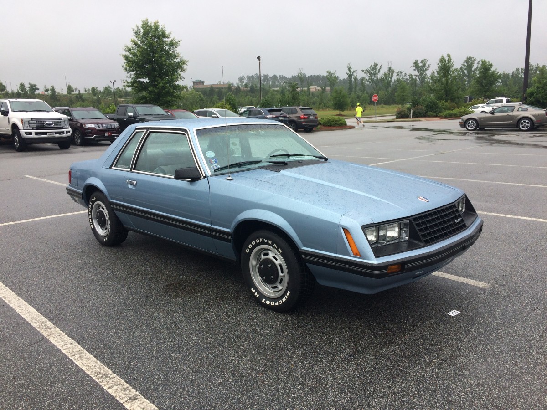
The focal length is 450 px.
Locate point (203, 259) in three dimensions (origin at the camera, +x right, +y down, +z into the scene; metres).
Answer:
(-0.79, 0.62, 5.06)

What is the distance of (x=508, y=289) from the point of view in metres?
4.05

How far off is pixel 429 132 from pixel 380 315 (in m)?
23.3

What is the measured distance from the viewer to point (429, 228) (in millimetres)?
3422

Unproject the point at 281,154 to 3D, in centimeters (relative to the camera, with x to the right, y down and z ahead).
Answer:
(9, -52, 465)

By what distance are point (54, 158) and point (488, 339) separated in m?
15.8

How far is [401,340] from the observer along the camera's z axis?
3219mm

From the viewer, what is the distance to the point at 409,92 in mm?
75000

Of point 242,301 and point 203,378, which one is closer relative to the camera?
point 203,378

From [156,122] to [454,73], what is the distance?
184 feet

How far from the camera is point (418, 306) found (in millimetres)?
3773

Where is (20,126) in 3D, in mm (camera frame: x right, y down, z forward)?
(-9949, -3095, 17750)

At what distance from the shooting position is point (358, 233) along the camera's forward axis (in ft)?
10.0

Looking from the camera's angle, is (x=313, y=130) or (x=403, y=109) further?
(x=403, y=109)

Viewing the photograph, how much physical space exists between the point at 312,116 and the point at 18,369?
26833 millimetres

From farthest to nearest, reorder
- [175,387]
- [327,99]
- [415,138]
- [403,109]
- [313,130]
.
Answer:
[327,99], [403,109], [313,130], [415,138], [175,387]

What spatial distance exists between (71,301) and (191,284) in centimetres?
106

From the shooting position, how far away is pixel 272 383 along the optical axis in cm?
274

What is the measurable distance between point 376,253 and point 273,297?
99 centimetres

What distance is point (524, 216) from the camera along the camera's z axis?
21.6 ft

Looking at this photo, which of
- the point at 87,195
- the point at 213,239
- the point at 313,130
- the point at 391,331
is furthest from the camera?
the point at 313,130

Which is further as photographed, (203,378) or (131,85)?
(131,85)

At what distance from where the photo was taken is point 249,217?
358cm
